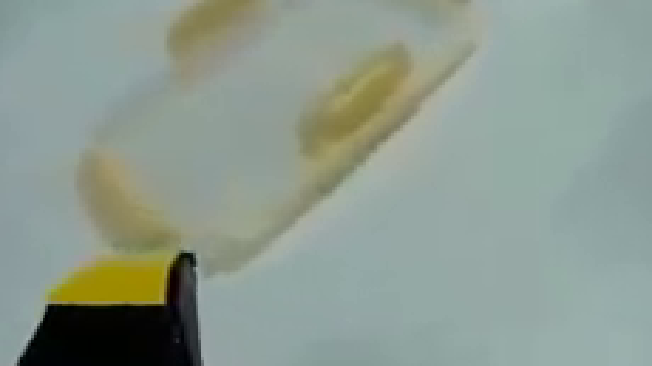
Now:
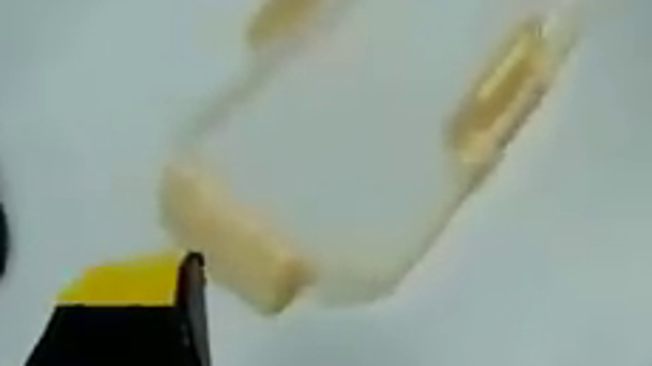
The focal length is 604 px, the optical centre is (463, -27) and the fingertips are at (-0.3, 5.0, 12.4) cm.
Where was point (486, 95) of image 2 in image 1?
[337, 109]
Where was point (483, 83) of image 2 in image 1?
[335, 98]
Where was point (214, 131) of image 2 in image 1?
[129, 124]
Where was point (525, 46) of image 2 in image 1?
[388, 68]
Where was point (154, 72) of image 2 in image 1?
[98, 69]
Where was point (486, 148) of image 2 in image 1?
[340, 155]
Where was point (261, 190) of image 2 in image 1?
[161, 176]
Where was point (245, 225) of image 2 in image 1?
[145, 203]
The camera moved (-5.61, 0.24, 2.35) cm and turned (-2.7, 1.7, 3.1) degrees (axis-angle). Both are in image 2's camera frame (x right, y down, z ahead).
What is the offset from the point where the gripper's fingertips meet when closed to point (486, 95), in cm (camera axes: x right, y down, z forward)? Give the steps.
Same point in image 1: (337, 109)
Lens distortion: small
Corrected for the turn = (337, 109) rotated by (2.7, -1.7, -3.1) degrees = (326, 87)
Parallax in x = 326 - 486 = -160 px
Pixels from centre = 326 - 463 = -137 px
Depth = (focal length × move right - pixels from centre × move ahead) / parallax = (604 × (-5.61) - (-137) × 2.35) / (-160) = (-3388.44 - (-321.95)) / (-160) = -3066.49 / (-160) = 19.2 cm
Right of the camera = (x - centre x) × depth / focal length = (486 - 463) × 19.2 / 604 = 0.7 cm
Down from the camera = (y - centre y) × depth / focal length = (95 - (-27)) × 19.2 / 604 = 3.9 cm
Offset = (right, down, depth) - fingertips = (0.7, 3.9, 19.2) - (-0.3, 5.0, 12.4) = (1.0, -1.1, 6.8) cm
Is that point where the fingertips would close? no
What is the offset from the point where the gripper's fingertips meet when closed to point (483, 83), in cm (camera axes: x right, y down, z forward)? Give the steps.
Same point in image 1: (335, 98)
Lens distortion: small
Corrected for the turn = (335, 98) rotated by (2.7, -1.7, -3.1) degrees = (324, 76)
Parallax in x = 324 - 483 = -159 px
Pixels from centre = 324 - 463 = -139 px
Depth = (focal length × move right - pixels from centre × move ahead) / parallax = (604 × (-5.61) - (-139) × 2.35) / (-159) = (-3388.44 - (-326.65)) / (-159) = -3061.79 / (-159) = 19.3 cm
Right of the camera = (x - centre x) × depth / focal length = (483 - 463) × 19.3 / 604 = 0.6 cm
Down from the camera = (y - centre y) × depth / focal length = (83 - (-27)) × 19.3 / 604 = 3.5 cm
Offset = (right, down, depth) - fingertips = (0.6, 3.5, 19.3) - (-0.3, 5.0, 12.4) = (0.9, -1.5, 6.9) cm
Is that point where the fingertips would close? no
